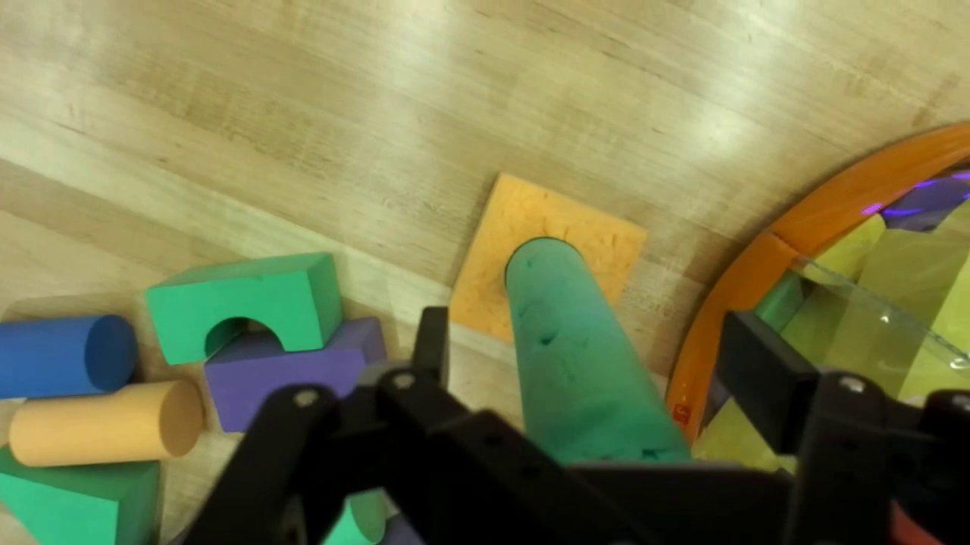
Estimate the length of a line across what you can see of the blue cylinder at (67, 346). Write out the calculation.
Real span ≈ 3.8 cm
Endpoints: (66, 317), (70, 395)
Span in pixels = √((70 − 66)² + (395 − 317)²) = 78 px
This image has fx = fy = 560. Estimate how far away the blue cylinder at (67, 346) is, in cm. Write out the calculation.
Distance from the camera = focal length × real span ÷ span in pixels = 560 × 3.8 ÷ 78 = 27.3 cm
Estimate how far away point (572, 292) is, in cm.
19.5
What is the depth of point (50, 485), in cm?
27.3
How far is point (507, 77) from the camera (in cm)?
25.6
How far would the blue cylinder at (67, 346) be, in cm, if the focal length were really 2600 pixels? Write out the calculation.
Distance from the camera = focal length × real span ÷ span in pixels = 2600 × 3.8 ÷ 78 = 126.7 cm
